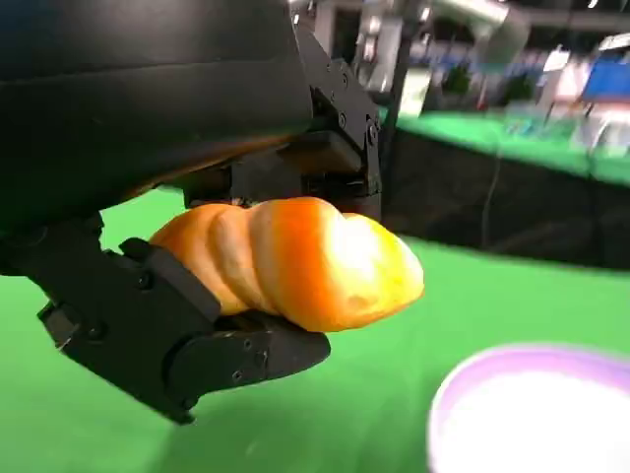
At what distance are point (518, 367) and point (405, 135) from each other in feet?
2.18

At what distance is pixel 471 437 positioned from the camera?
194 millimetres

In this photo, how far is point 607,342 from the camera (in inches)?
11.43

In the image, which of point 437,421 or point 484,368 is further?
point 484,368

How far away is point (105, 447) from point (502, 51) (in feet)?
5.29

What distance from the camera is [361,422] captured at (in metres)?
0.20

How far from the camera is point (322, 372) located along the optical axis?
9.20 inches

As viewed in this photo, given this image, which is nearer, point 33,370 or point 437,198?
point 33,370

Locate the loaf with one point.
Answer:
[296,260]

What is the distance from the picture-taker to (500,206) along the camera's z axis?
809 mm

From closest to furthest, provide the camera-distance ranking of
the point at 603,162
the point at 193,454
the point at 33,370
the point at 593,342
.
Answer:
the point at 193,454
the point at 33,370
the point at 593,342
the point at 603,162

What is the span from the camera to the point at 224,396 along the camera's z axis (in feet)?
0.69

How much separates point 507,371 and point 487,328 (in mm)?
68

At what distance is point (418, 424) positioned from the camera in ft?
0.67

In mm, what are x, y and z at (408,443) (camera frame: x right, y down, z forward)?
(44, 103, 191)

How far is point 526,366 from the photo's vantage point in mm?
233

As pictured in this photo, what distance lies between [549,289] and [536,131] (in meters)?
0.76

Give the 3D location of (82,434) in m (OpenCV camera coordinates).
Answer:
(-0.112, 0.093, 0.180)
